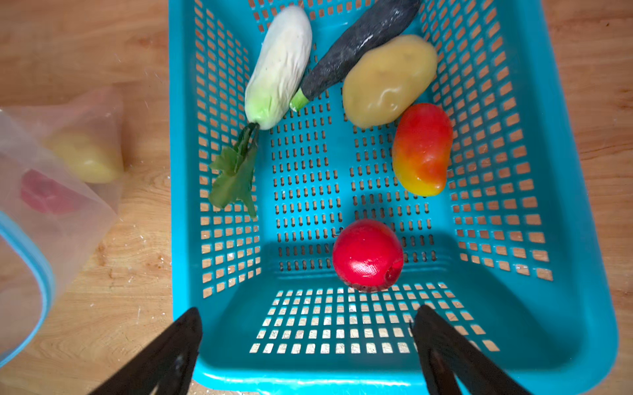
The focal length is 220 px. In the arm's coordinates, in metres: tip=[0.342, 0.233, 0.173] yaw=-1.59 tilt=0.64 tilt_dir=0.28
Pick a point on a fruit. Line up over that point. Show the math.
Fruit: pixel (368, 257)
Going straight down, the gripper lands at: (332, 267)
Offset right in the image ~ 0.030 m
Offset up in the image ~ 0.011 m
Image right, in the arm's axes = (cos(yaw), sin(yaw)) = (cos(-1.59), sin(-1.59)) = (-0.019, -1.000)
Image up, in the arm's axes = (-sin(yaw), cos(yaw)) = (1.000, -0.019)
Move = offset right * image right + offset up * image up = 0.030 * (-0.019, -1.000) + 0.011 * (1.000, -0.019) = (0.010, -0.030) m
Target = tip + move = (0.342, 0.233) + (0.010, -0.030) = (0.352, 0.203) m
Length of the move = sqrt(0.010**2 + (-0.030)**2) = 0.032 m
Already lined up (within 0.02 m)? 0.032 >= 0.02, so no
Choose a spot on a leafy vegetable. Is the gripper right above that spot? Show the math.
Leafy vegetable: pixel (234, 162)
Going straight down, the gripper lands at: (332, 267)
Offset right in the image ~ -0.087 m
Offset up in the image ~ 0.089 m
Image right, in the arm's axes = (cos(yaw), sin(yaw)) = (cos(-1.59), sin(-1.59)) = (-0.019, -1.000)
Image up, in the arm's axes = (-sin(yaw), cos(yaw)) = (1.000, -0.019)
Move = offset right * image right + offset up * image up = -0.087 * (-0.019, -1.000) + 0.089 * (1.000, -0.019) = (0.091, 0.085) m
Target = tip + move = (0.342, 0.233) + (0.091, 0.085) = (0.433, 0.318) m
Length of the move = sqrt(0.091**2 + 0.085**2) = 0.125 m
Lined up (within 0.02 m)? 0.125 >= 0.02, so no
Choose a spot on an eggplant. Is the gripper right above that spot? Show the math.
Eggplant: pixel (390, 15)
Going straight down, the gripper lands at: (332, 267)
Offset right in the image ~ 0.062 m
Offset up in the image ~ 0.229 m
Image right, in the arm's axes = (cos(yaw), sin(yaw)) = (cos(-1.59), sin(-1.59)) = (-0.019, -1.000)
Image up, in the arm's axes = (-sin(yaw), cos(yaw)) = (1.000, -0.019)
Move = offset right * image right + offset up * image up = 0.062 * (-0.019, -1.000) + 0.229 * (1.000, -0.019) = (0.228, -0.066) m
Target = tip + move = (0.342, 0.233) + (0.228, -0.066) = (0.570, 0.167) m
Length of the move = sqrt(0.228**2 + (-0.066)**2) = 0.237 m
Lined up (within 0.02 m)? 0.237 >= 0.02, so no
